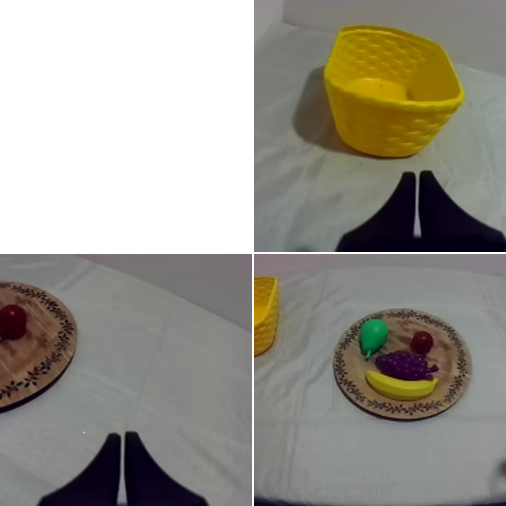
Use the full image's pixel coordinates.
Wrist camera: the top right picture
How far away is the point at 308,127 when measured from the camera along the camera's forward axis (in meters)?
0.398

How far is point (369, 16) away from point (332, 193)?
1.601 ft

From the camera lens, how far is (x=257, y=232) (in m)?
0.255

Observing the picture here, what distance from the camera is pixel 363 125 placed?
32.9 centimetres

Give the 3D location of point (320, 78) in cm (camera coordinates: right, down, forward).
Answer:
(-12.0, -9.4, 50.5)

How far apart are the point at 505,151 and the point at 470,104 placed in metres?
0.142

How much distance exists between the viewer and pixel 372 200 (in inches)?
12.62

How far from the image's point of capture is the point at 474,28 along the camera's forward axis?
61.3cm

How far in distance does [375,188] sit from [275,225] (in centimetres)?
13.9

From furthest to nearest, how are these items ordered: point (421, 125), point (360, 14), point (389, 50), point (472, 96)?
point (360, 14), point (472, 96), point (389, 50), point (421, 125)

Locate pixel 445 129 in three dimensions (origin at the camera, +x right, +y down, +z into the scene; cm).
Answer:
(11.8, 0.7, 45.5)

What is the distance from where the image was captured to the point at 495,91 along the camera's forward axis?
60.6 cm

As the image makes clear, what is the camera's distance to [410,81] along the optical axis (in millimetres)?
518

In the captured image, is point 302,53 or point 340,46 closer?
point 340,46

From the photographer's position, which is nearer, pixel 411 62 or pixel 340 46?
pixel 340 46

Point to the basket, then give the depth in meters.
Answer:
(389, 88), 0.517 meters

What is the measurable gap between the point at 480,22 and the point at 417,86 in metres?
0.285

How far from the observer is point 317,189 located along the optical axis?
317 millimetres
